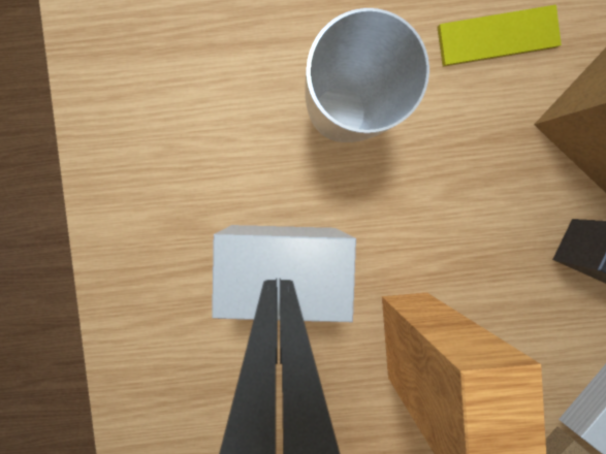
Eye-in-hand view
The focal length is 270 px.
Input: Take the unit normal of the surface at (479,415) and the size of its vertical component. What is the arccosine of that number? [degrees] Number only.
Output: 0
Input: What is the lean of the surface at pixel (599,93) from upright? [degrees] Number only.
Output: 0
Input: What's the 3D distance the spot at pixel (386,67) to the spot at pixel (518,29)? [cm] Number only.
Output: 12.8
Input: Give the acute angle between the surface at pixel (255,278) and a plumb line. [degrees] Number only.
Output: 90
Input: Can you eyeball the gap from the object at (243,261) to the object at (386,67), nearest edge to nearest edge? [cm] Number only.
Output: 5.8
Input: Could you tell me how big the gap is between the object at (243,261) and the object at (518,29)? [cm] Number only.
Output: 15.2
